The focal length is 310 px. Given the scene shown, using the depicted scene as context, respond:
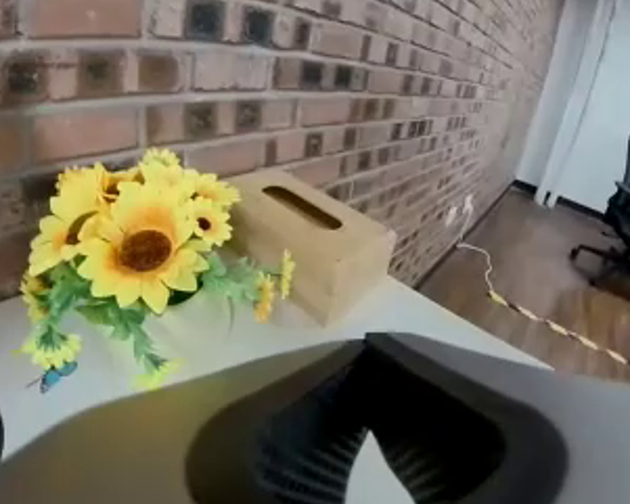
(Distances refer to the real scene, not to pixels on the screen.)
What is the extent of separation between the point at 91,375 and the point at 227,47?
375mm

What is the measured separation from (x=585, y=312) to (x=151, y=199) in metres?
2.095

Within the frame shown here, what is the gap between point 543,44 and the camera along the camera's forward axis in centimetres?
159.4

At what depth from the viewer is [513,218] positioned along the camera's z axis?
7.521 feet

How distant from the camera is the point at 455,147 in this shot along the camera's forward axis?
3.484 feet

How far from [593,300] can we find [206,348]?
7.164ft

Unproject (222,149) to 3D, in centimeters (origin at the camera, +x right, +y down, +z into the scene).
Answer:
(-12.8, -13.5, 40.9)

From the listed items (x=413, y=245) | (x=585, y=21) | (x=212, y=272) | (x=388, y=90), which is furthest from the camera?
(x=585, y=21)

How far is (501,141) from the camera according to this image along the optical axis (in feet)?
5.410

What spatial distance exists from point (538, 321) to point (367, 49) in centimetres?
159.0

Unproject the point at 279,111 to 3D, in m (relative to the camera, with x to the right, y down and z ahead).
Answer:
(-0.058, -0.207, 0.440)

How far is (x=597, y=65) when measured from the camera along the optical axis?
5.684 feet

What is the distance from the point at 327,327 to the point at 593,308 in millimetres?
1976

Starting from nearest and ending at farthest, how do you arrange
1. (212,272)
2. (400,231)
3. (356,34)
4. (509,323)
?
(212,272)
(356,34)
(400,231)
(509,323)

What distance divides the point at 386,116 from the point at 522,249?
183.4cm

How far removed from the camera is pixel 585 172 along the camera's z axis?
7.521ft

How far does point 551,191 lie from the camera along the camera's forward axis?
2532mm

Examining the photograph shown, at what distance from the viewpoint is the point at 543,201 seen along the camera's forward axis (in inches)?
103.69

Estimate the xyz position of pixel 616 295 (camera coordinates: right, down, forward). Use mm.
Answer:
(1929, 403, 1559)

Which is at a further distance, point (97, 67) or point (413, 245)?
point (413, 245)

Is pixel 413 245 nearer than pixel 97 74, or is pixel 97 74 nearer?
pixel 97 74

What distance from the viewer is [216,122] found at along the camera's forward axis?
0.380m

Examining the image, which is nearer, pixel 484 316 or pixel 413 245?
pixel 413 245
